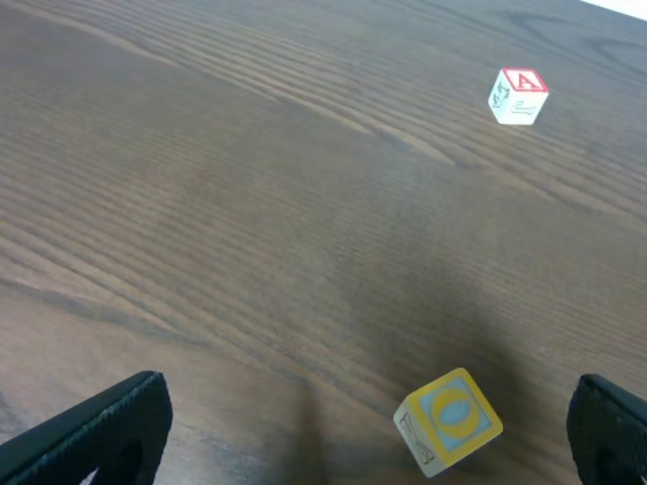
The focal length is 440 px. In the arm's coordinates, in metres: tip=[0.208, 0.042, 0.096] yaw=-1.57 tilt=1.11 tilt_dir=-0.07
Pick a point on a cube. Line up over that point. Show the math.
Cube: pixel (448, 422)
Going straight down, the gripper lands at: (325, 480)
Error right in the image ≈ 0.044 m
Error up in the image ≈ 0.017 m
Image right, in the arm's axes = (cos(yaw), sin(yaw)) = (cos(-1.57), sin(-1.57)) = (0.001, -1.000)
Image up, in the arm's axes = (-sin(yaw), cos(yaw)) = (1.000, 0.001)
Move = error right * image right + error up * image up = 0.044 * (0.001, -1.000) + 0.017 * (1.000, 0.001) = (0.017, -0.044) m
Goal = tip + move = (0.208, 0.042) + (0.017, -0.044) = (0.225, -0.002) m
Length of the move = sqrt(0.017^2 + (-0.044)^2) = 0.047 m
Lined up before moving (within 0.02 m)? 0.047 >= 0.02, so no
